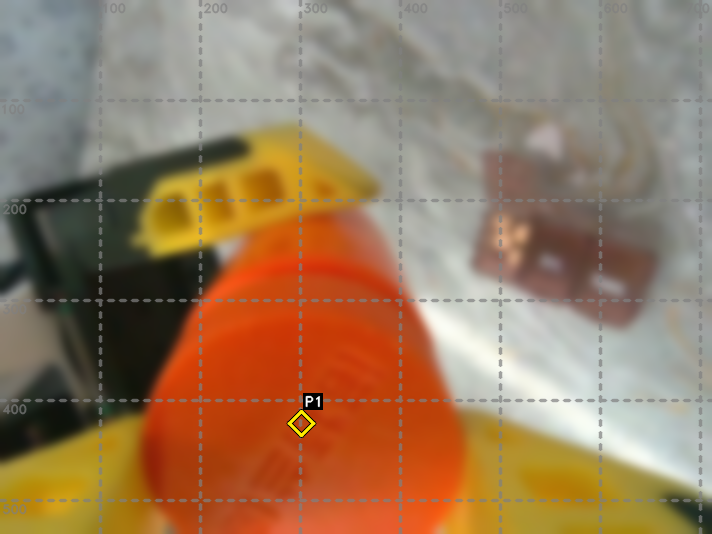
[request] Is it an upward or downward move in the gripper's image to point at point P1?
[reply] up
